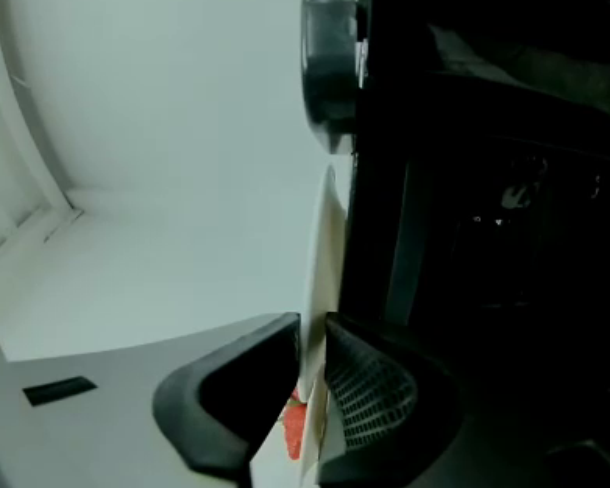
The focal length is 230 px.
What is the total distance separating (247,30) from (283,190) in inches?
22.10

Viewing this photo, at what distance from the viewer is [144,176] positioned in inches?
37.20

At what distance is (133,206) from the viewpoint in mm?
1075

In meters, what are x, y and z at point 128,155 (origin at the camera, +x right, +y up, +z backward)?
(-0.798, 0.363, -0.875)

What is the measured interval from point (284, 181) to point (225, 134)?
275mm

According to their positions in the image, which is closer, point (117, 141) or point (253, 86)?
point (253, 86)

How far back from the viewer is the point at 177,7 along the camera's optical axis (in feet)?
1.48

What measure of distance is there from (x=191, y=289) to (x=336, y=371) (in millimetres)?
851

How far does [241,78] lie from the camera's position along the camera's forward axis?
0.61 m

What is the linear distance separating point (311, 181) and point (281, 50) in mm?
451

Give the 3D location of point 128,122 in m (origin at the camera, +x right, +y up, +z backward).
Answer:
(-0.737, 0.464, -0.763)

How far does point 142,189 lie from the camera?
99.7 cm

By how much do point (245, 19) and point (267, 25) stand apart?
70 mm

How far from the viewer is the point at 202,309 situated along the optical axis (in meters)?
0.78

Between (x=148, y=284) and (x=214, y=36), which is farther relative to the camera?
(x=148, y=284)

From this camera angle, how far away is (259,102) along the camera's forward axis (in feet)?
2.16

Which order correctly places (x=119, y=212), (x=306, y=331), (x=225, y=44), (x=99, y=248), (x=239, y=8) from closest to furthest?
(x=306, y=331) → (x=239, y=8) → (x=225, y=44) → (x=99, y=248) → (x=119, y=212)

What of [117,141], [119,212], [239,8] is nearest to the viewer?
[239,8]

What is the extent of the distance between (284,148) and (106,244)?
99.9cm

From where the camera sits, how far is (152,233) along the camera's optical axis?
1.03 m

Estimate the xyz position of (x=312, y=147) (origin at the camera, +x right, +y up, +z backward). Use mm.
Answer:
(25, 323, -746)

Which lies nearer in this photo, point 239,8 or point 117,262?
point 239,8

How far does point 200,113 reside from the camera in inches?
27.85
